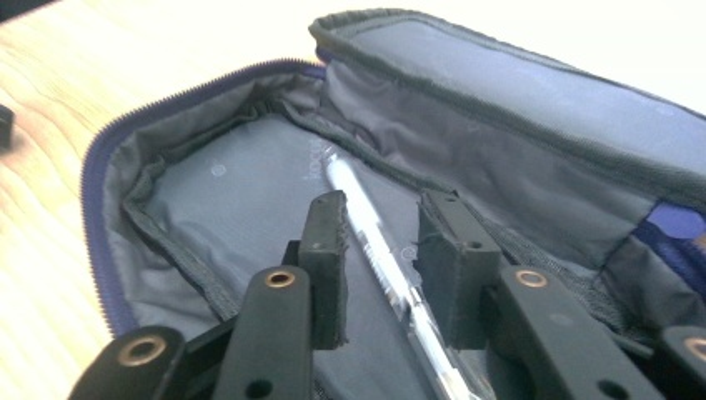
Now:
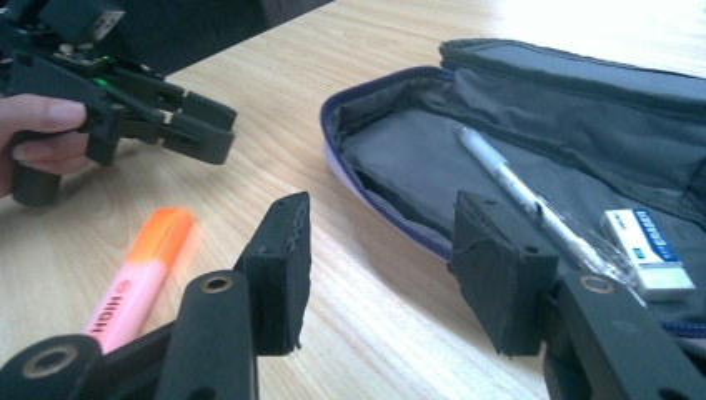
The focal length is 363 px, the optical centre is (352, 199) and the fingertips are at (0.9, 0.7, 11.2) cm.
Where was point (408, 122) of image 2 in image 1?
[260, 142]
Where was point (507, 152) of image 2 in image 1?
[382, 201]
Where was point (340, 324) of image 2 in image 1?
out of view
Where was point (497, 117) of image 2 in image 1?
[377, 136]
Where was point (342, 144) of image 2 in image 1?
[152, 184]
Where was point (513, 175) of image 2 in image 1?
[384, 245]
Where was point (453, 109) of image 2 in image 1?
[323, 121]
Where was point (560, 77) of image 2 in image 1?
[452, 93]
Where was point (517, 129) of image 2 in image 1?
[402, 155]
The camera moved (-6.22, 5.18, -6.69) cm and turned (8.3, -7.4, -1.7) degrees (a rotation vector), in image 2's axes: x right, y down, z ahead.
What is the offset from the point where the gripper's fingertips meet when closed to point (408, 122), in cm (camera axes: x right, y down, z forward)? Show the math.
Match in image 1: (260, 142)
Lens distortion: small
With the camera's turn undone = (260, 142) rotated by (-8.3, 7.4, 1.7) degrees = (310, 194)
Parallax in x = 310 - 408 = -98 px
Pixels from centre = 310 - 352 = -42 px
Depth = (focal length * move right - pixels from centre * move ahead) / parallax = (363 * (-6.22) - (-42) * (-6.69)) / (-98) = (-2257.86 - 280.98) / (-98) = -2538.84 / (-98) = 25.9 cm
Right of the camera = (x - centre x) * depth / focal length = (408 - 352) * 25.9 / 363 = 4.0 cm
Down from the camera = (y - centre y) * depth / focal length = (122 - 199) * 25.9 / 363 = -5.5 cm
From the fingertips = (right, down, depth) - fingertips = (4.0, -5.5, 25.9) - (0.9, 0.7, 11.2) = (3.1, -6.2, 14.7) cm
If I closed now, would that point be between the fingertips? no
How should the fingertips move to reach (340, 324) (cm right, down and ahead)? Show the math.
Match in image 1: out of view, so can't triangulate
Depth ≈ 17.1 cm
Right of the camera = (x - centre x) * depth / focal length = (340 - 352) * 17.1 / 363 = -0.6 cm
Down from the camera = (y - centre y) * depth / focal length = (324 - 199) * 17.1 / 363 = 5.9 cm
From the fingertips = (right, down, depth) - fingertips = (-0.6, 5.9, 17.1) - (0.9, 0.7, 11.2) = (-1.5, 5.2, 5.9) cm
If I closed now, would that point be between the fingertips? no
